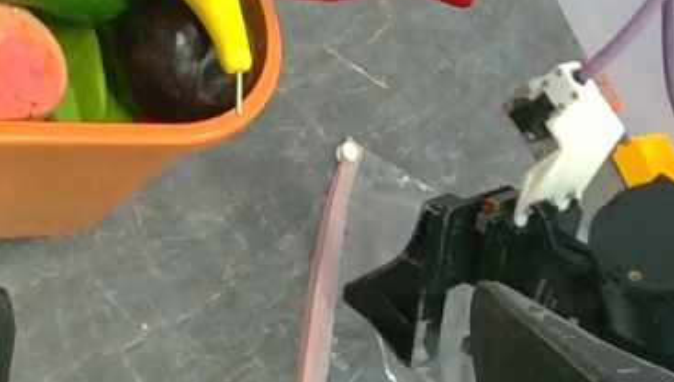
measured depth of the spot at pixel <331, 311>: 0.554 m.
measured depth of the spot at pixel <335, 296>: 0.561 m.
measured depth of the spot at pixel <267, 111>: 0.599 m.
